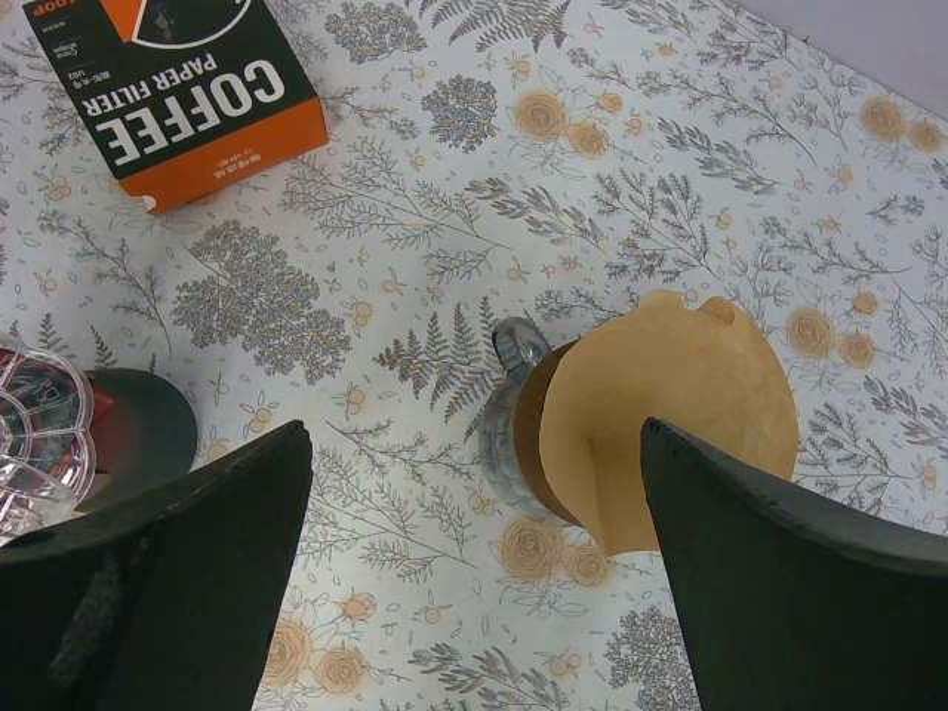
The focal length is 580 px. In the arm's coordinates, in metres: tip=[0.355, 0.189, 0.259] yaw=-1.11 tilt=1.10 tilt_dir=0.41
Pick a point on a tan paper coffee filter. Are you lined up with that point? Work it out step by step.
Tan paper coffee filter: pixel (699, 369)
Where the gripper would land if lowered straight down: (438, 472)
Error right in the image ≈ 0.096 m
Error up in the image ≈ 0.034 m
Image right, in the arm's axes = (cos(yaw), sin(yaw)) = (cos(-1.11), sin(-1.11)) = (0.445, -0.896)
Image up, in the arm's axes = (-sin(yaw), cos(yaw)) = (0.896, 0.445)
Move = error right * image right + error up * image up = 0.096 * (0.445, -0.896) + 0.034 * (0.896, 0.445) = (0.073, -0.071) m
Target = tip + move = (0.355, 0.189) + (0.073, -0.071) = (0.428, 0.118) m
Length of the move = sqrt(0.073^2 + (-0.071)^2) = 0.102 m
Lined up (within 0.02 m)? 0.102 >= 0.02, so no
